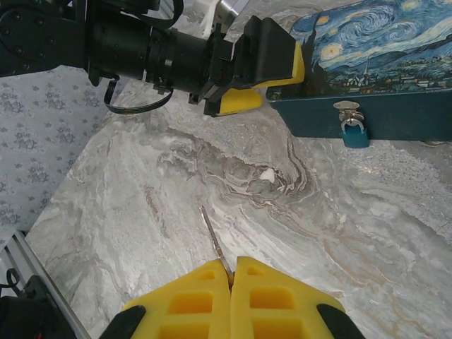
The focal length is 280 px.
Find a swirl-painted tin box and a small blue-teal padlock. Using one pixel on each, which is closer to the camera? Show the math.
Swirl-painted tin box: pixel (377, 56), depth ≈ 24.8 cm
Small blue-teal padlock: pixel (355, 138), depth ≈ 28.6 cm
Comparison: 24.8 < 28.6
Closer to the camera: swirl-painted tin box
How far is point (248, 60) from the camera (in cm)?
24.6
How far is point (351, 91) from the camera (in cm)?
24.5
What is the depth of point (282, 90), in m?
0.292
